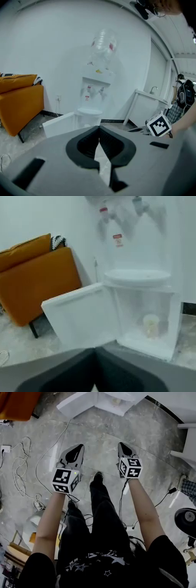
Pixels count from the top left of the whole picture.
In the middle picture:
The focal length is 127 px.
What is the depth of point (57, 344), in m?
0.817
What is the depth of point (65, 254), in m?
1.076
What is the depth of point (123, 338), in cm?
66.7
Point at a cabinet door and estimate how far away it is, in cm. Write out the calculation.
Pixel: (80, 316)
Endpoints: (53, 329), (114, 308)
Size in pixels = √((114 − 53)² + (329 − 308)²) = 65 px
Physical size ≈ 30.6 cm
Depth = focal length × physical size / size in pixels = 127 × 30.6 / 65 = 59.8 cm
